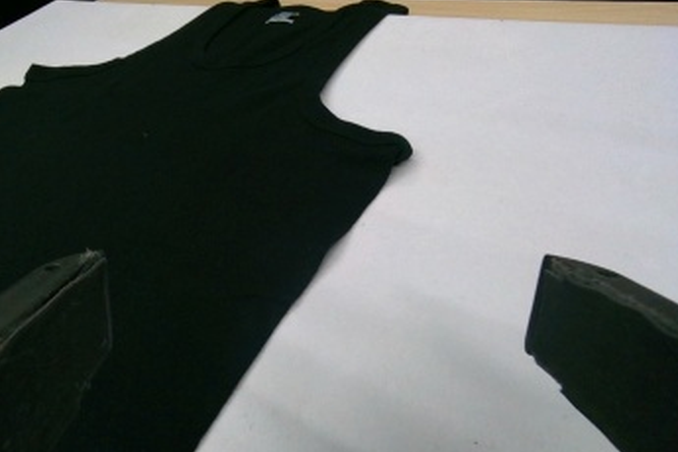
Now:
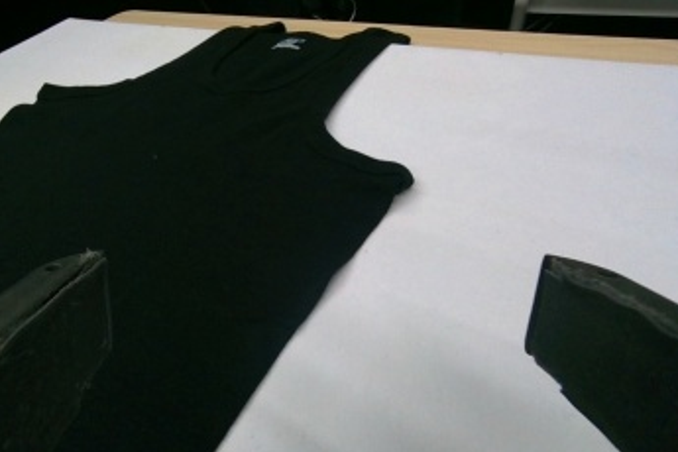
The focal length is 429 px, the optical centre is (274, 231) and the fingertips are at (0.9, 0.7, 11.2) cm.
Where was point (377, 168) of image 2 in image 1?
[374, 139]
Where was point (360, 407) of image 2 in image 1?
[356, 384]
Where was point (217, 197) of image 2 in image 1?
[209, 173]
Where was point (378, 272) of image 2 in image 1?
[375, 244]
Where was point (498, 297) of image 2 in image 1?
[498, 274]
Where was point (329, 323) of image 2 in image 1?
[325, 297]
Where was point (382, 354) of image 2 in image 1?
[379, 329]
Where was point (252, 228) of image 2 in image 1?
[245, 204]
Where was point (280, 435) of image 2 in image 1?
[274, 413]
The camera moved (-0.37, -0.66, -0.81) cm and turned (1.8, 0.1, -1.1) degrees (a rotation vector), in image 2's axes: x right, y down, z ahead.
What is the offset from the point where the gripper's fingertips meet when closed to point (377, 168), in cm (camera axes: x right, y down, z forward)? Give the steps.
Same point in image 1: (374, 139)
Lens distortion: small
Corrected for the turn = (374, 139) rotated by (-1.8, -0.1, 1.1) degrees = (374, 155)
Disparity in y = 155 - 168 = -13 px
Pixels from centre = 155 - 231 = -76 px
Depth = (focal length * move down - pixels from centre * move ahead) / disparity = (429 * (-0.66) - (-76) * (-0.81)) / (-13) = (-283.14 - 61.56) / (-13) = -344.7 / (-13) = 26.5 cm
Right of the camera = (x - centre x) * depth / focal length = (377 - 274) * 26.5 / 429 = 6.4 cm
Down from the camera = (y - centre y) * depth / focal length = (168 - 231) * 26.5 / 429 = -3.9 cm
Offset = (right, down, depth) - fingertips = (6.4, -3.9, 26.5) - (0.9, 0.7, 11.2) = (5.5, -4.6, 15.3) cm
Between the fingers? no
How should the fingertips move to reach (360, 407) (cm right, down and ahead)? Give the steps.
Same point in image 1: (356, 384)
Lens distortion: small
Corrected for the turn = (356, 384) rotated by (-1.8, -0.1, 1.1) degrees = (353, 401)
Disparity in x = 353 - 360 = -7 px, too small to triangulate
Depth: about 16.4 cm
Right of the camera = (x - centre x) * depth / focal length = (360 - 274) * 16.4 / 429 = 3.3 cm
Down from the camera = (y - centre y) * depth / focal length = (407 - 231) * 16.4 / 429 = 6.7 cm
Offset = (right, down, depth) - fingertips = (3.3, 6.7, 16.4) - (0.9, 0.7, 11.2) = (2.4, 6.0, 5.2) cm
Between the fingers? no
